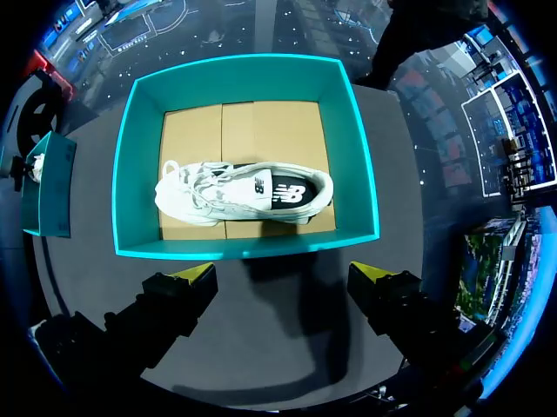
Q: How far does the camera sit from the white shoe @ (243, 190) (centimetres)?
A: about 24.0 centimetres
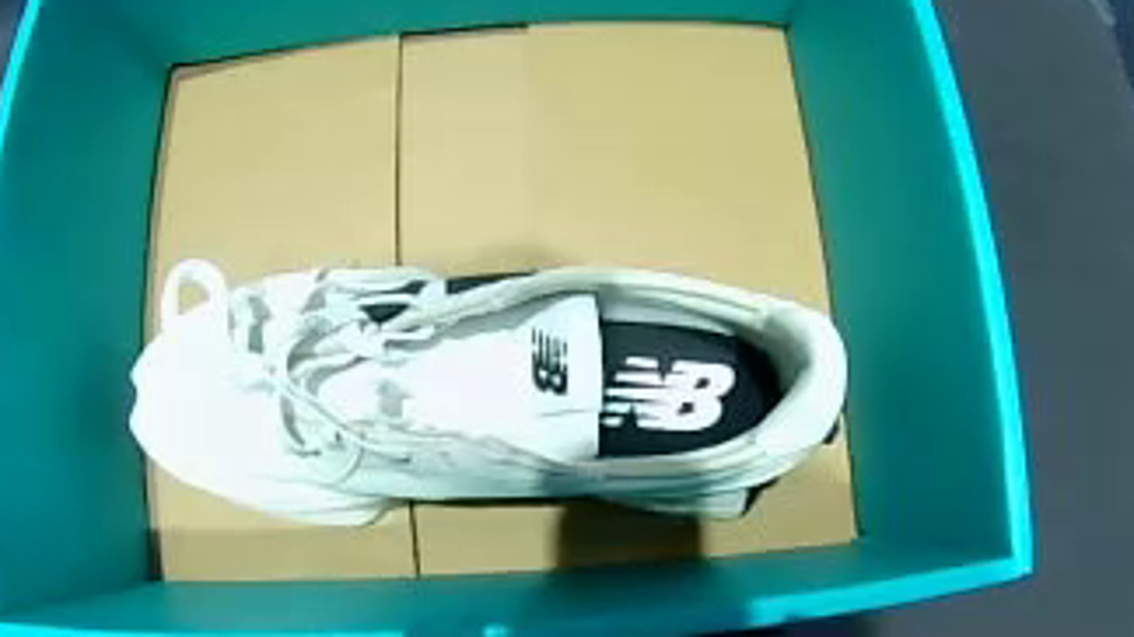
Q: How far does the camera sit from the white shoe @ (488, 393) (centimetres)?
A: about 24.0 centimetres
